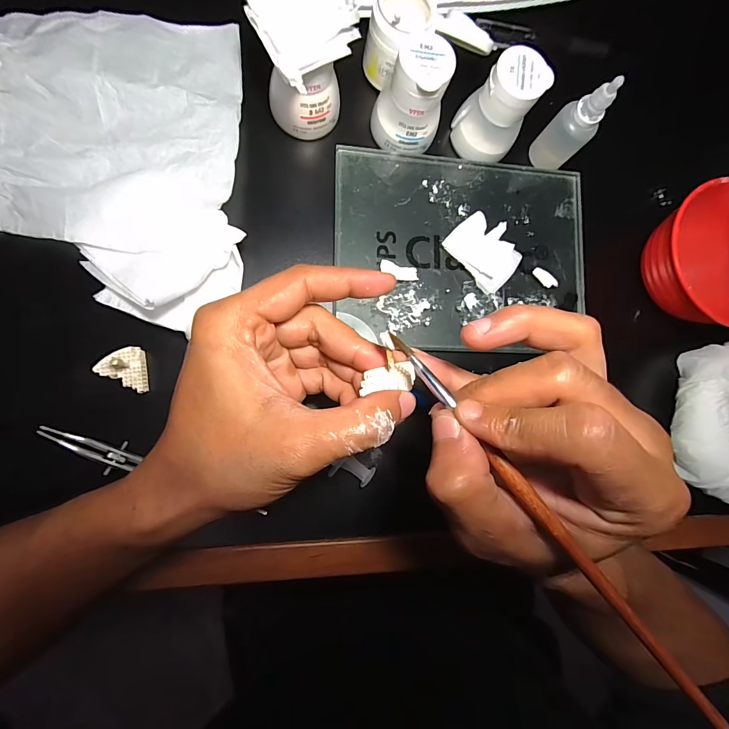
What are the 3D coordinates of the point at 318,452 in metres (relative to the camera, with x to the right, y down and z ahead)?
(-0.018, 0.035, 0.145)

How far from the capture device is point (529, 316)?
0.471ft

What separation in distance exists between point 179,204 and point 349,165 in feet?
0.402

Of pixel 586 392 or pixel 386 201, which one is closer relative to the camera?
pixel 586 392

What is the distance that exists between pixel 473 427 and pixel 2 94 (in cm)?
34.5

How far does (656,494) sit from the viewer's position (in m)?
0.120

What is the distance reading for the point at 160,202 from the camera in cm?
23.2

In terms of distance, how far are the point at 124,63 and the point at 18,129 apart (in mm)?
79

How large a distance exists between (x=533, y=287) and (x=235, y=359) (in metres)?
0.236

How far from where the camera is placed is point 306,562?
0.243 m

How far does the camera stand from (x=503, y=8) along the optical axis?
30.1 cm

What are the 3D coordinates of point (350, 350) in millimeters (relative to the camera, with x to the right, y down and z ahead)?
(-7, -7, 180)

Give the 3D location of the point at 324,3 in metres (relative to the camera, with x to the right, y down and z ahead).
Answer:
(-0.022, -0.201, 0.202)

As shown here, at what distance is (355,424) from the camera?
0.489 feet

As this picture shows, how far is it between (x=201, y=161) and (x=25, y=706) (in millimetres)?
1147

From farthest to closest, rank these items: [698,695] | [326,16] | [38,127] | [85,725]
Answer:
[85,725], [38,127], [326,16], [698,695]

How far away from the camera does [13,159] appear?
229 millimetres

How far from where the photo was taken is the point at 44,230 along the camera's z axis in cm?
22.8

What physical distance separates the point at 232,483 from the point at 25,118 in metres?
0.275

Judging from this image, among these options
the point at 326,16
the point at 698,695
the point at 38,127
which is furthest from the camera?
the point at 38,127

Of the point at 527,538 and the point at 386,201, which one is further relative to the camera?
the point at 386,201

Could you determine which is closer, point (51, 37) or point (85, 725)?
point (51, 37)

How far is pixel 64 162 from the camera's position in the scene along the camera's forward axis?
0.768ft
